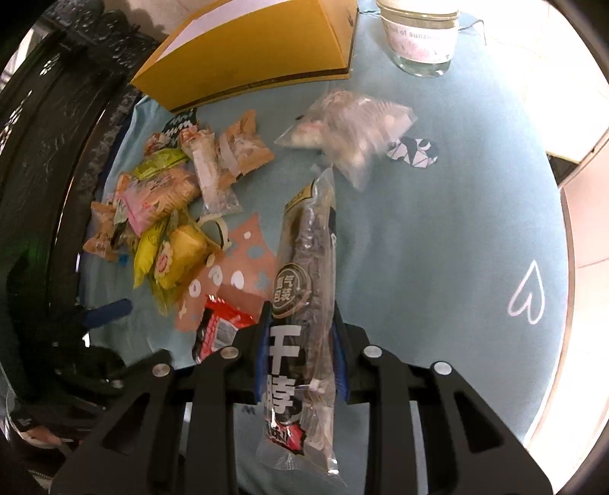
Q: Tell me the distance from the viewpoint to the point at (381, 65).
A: From where the picture was taken, the point at (381, 65) is about 7.9in away.
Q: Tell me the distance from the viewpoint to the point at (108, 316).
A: From where the picture was taken, the point at (108, 316) is about 6.4in away.
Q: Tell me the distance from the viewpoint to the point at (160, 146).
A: From where the picture was taken, the point at (160, 146) is about 11.7in away.
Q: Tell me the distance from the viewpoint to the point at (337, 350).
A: From where the picture was taken, the point at (337, 350) is about 3.3in away.
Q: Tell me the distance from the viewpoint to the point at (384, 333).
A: From where the picture was taken, the point at (384, 333) is about 6.0in away.
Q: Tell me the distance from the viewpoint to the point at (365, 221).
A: From where the picture was taken, the point at (365, 221) is about 6.8in away.
